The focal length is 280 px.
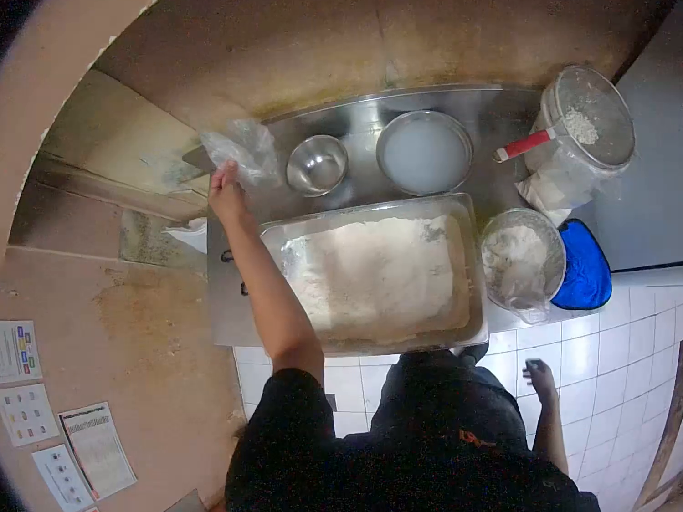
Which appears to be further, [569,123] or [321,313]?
[321,313]

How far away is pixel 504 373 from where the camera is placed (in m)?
1.322

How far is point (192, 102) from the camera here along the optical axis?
21.00 inches

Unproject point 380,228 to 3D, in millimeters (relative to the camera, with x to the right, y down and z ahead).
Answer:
(96, -68, 681)

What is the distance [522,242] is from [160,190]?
136.3 centimetres

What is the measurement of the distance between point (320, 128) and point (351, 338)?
0.609m

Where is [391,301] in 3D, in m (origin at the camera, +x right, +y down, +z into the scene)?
(0.119, 0.109, 0.658)

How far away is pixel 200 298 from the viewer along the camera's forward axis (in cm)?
150.0

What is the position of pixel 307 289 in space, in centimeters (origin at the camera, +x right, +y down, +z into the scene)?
(-8.9, 8.7, 73.4)

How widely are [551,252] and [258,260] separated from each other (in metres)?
0.640

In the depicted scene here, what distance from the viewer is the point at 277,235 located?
2.531 feet

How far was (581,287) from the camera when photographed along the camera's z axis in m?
0.511

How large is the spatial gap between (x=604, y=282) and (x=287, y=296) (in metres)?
0.789

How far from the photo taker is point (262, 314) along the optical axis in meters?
0.445

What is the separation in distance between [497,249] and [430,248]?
0.553 ft

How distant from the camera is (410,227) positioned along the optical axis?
0.674 meters

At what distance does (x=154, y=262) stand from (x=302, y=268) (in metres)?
0.960

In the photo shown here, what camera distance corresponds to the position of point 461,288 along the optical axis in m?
0.619

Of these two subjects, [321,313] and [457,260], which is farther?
[321,313]

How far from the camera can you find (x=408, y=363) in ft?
2.114
